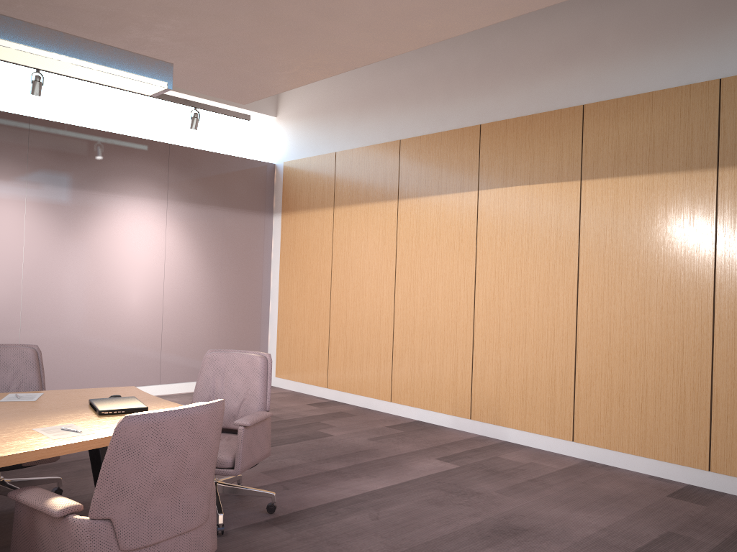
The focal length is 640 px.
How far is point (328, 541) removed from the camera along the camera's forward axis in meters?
3.49

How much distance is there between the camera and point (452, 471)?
4902 mm

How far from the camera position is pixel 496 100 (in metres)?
6.18

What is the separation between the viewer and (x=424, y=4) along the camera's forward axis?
380 cm

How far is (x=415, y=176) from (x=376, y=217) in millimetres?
709

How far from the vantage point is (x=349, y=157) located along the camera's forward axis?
25.2 ft

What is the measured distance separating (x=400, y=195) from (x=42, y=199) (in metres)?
3.81

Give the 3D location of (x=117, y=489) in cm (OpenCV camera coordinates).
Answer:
(-84, 72, 214)

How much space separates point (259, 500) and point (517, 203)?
3.51 m

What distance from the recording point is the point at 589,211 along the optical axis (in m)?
5.44

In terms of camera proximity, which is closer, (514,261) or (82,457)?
(82,457)

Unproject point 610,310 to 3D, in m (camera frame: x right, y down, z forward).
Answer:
(2.00, 0.29, 5.28)

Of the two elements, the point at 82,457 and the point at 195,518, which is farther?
the point at 82,457

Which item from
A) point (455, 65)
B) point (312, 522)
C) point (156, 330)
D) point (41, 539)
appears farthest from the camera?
point (156, 330)

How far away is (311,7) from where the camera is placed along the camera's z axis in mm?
3900

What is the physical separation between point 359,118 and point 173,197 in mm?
2449

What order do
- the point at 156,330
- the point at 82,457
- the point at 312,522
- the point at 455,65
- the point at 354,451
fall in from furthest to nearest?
the point at 156,330 → the point at 455,65 → the point at 354,451 → the point at 82,457 → the point at 312,522

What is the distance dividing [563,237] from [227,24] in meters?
3.28

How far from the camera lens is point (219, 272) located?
8.21 metres

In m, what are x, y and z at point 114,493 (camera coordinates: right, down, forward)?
(-0.85, 0.73, 2.14)

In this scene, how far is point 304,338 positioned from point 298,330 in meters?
0.17

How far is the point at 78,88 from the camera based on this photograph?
728 cm

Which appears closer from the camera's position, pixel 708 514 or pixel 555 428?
pixel 708 514
